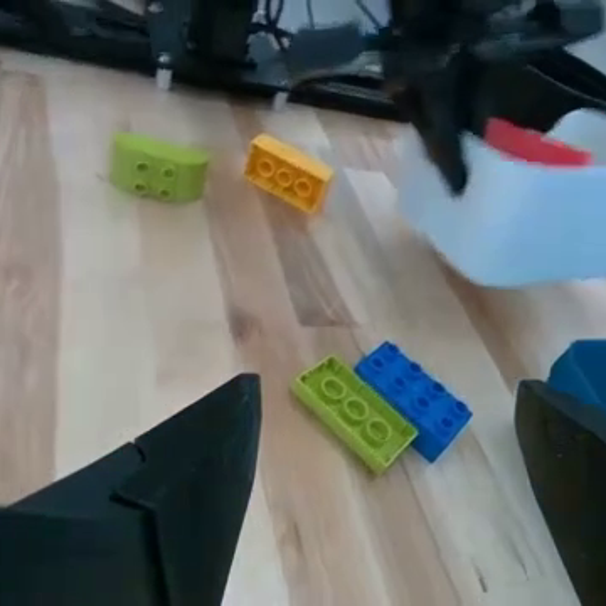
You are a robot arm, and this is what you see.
In photo terms, if a rope tied to the yellow-green brick @ (157, 167) is pulled rightwards, does the yellow-green brick @ (157, 167) move toward the centre or away from the centre?
toward the centre
If a visual-servo error is the yellow-green brick @ (157, 167)'s pixel position minus the blue brick @ (418, 396)'s, does the x part of that error point left or right?
left
From the camera's spot, on which side of the blue brick @ (418, 396) should I tell someone to look for the yellow brick @ (292, 175), right or left?
left
Using top-left origin pixel coordinates, which of the yellow brick @ (292, 175) or the blue brick @ (418, 396) has the maximum vertical coordinate?
the blue brick
